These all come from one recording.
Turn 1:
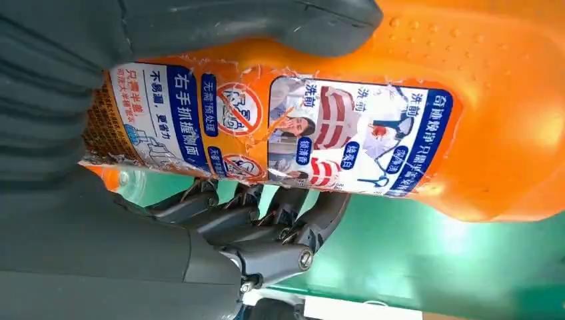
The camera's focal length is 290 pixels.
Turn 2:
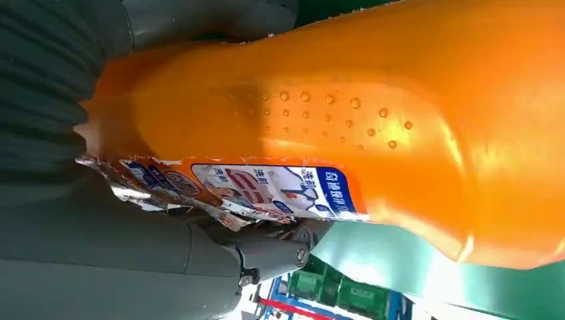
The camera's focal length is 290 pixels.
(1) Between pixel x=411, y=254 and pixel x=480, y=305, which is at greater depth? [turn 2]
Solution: Pixel x=480, y=305
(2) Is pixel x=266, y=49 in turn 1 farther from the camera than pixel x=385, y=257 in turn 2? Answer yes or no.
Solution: No
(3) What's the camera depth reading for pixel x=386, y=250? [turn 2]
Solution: 31.9 cm
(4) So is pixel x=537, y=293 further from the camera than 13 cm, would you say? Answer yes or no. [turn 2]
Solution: Yes
